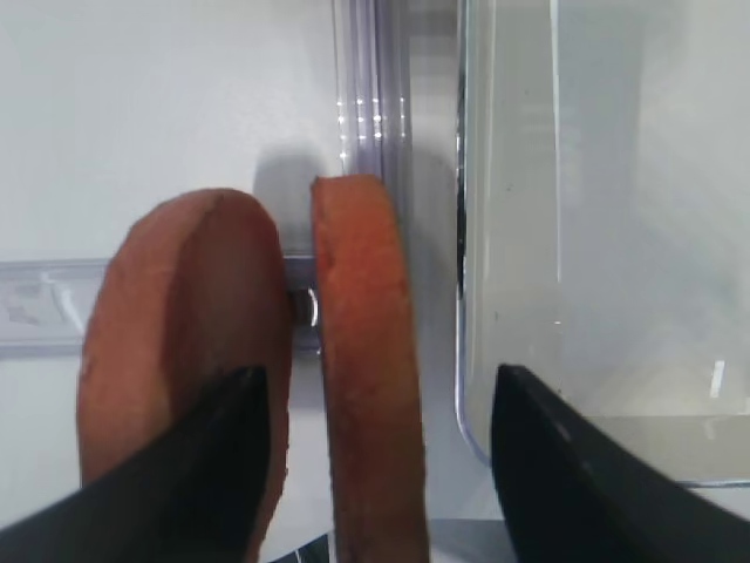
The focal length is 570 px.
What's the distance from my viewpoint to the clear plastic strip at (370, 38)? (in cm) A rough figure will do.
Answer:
approx. 17 cm
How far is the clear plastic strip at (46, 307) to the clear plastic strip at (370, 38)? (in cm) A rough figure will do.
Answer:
approx. 14 cm
